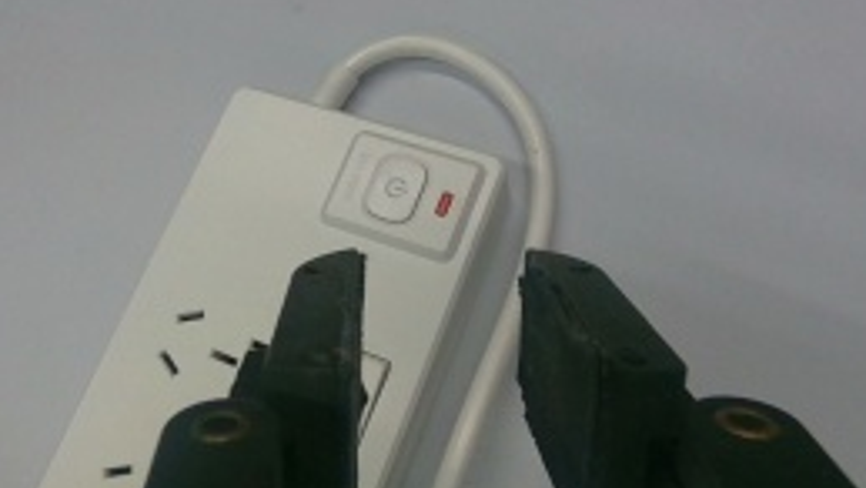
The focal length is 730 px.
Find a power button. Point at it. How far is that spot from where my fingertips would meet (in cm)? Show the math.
Where the fingertips would meet: at (437, 322), depth ≈ 11.2 cm
Power button: at (399, 178), depth ≈ 19.2 cm
Ahead = object depth - fingertip depth = 19.2 - 11.2 = 8.0 cm
Right of the fingertips ≈ -0.3 cm
Down from the fingertips ≈ -3.2 cm
Distance = √(ahead² + right² + down²) = √(8.0² + (-0.3)² + (-3.2)²) = 8.6 cm
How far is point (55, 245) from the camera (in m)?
0.24
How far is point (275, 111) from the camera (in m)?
0.21
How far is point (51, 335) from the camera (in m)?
0.23
